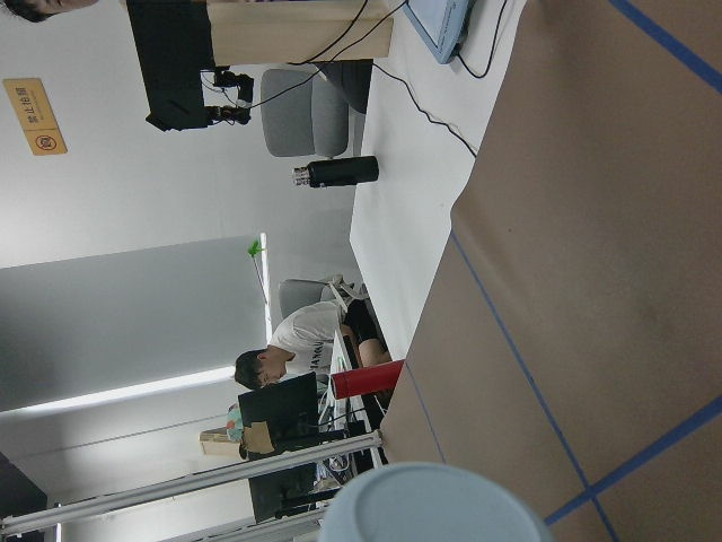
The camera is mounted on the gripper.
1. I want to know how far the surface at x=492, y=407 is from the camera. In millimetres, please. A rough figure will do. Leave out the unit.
765
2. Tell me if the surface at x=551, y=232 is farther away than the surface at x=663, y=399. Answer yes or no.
yes
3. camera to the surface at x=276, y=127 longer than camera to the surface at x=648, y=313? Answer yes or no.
yes
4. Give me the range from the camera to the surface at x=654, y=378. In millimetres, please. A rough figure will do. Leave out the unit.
460
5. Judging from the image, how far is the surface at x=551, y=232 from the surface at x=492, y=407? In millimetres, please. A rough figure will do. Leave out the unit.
313
